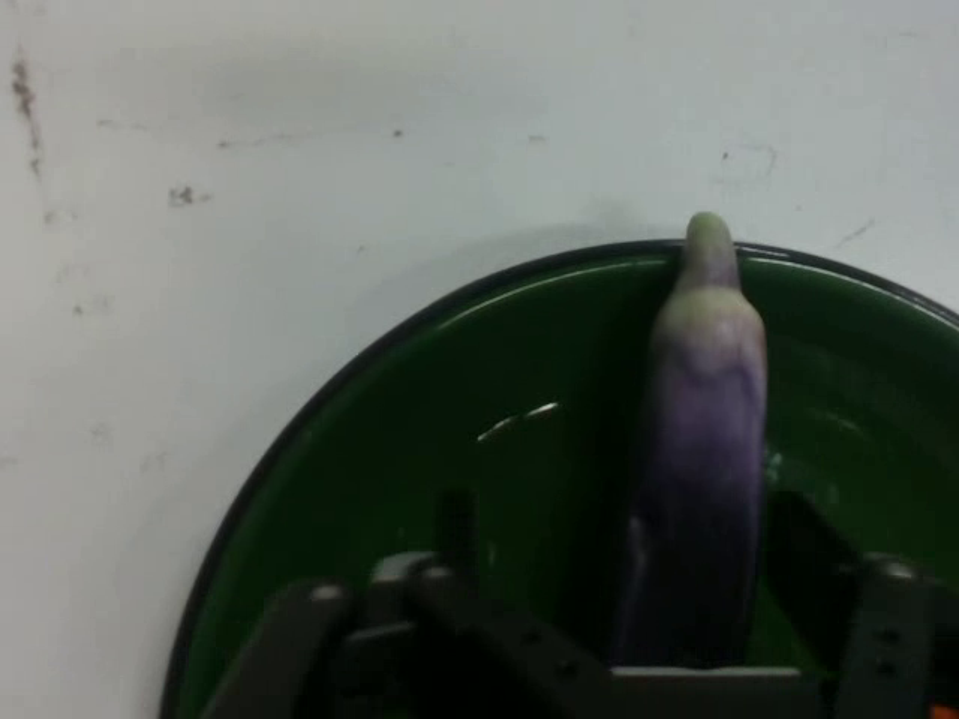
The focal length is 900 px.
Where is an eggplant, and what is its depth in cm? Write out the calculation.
Location: (702, 450)
Opposite edges: (636, 434), (764, 452)
Apparent size = sqrt((764 - 636)^2 + (452 - 434)^2) = 129 px
Actual size: about 2.6 cm
Depth = focal length * actual size / apparent size = 900 * 2.6 / 129 = 18.1 cm
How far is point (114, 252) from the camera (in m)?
0.239
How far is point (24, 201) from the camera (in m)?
0.243
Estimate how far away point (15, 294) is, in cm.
23.6
